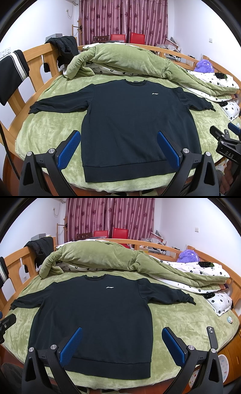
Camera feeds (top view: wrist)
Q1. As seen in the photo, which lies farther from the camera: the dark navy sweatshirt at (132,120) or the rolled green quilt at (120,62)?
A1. the rolled green quilt

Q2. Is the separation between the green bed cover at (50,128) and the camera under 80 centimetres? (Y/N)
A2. Y

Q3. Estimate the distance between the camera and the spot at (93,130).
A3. 33.9 centimetres

